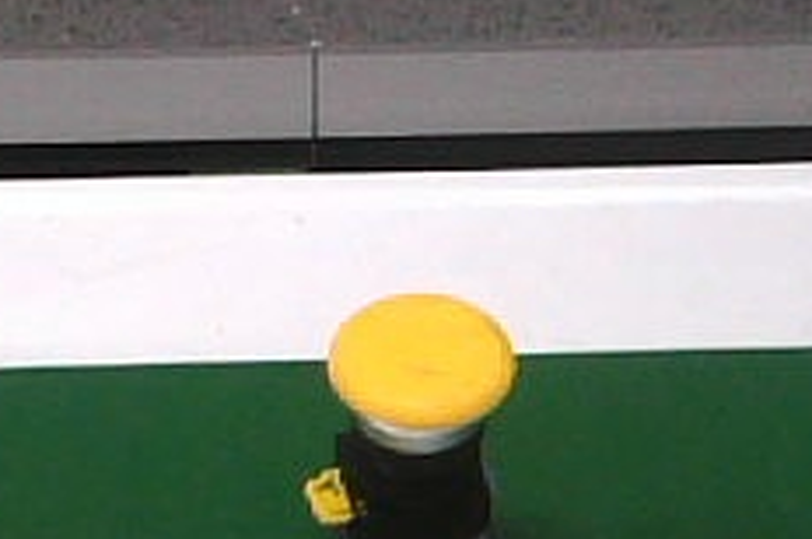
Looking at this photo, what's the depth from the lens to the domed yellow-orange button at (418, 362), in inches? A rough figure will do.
14 inches or so.
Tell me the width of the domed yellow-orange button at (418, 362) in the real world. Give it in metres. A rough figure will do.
Close to 0.04 metres.
